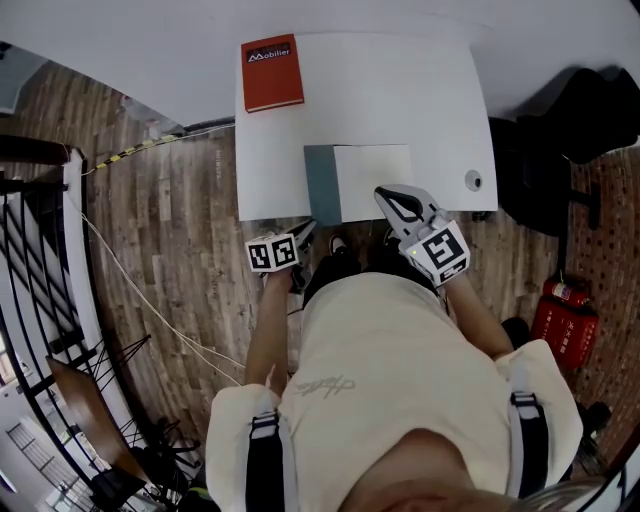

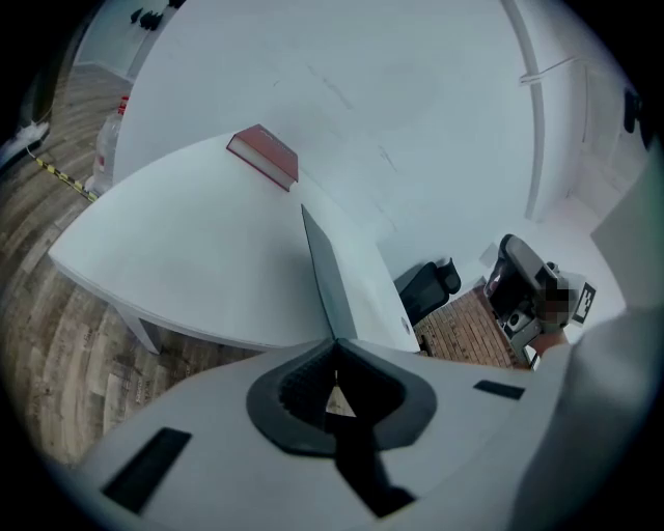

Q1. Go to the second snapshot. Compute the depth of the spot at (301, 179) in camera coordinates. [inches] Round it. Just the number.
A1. 18

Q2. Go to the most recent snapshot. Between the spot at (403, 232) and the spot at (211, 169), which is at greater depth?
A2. spot at (403, 232)

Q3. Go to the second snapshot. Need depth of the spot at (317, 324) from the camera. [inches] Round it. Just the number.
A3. 8

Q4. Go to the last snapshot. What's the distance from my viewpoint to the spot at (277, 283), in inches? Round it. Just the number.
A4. 7

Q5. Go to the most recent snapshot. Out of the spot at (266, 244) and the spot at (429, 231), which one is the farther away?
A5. spot at (429, 231)

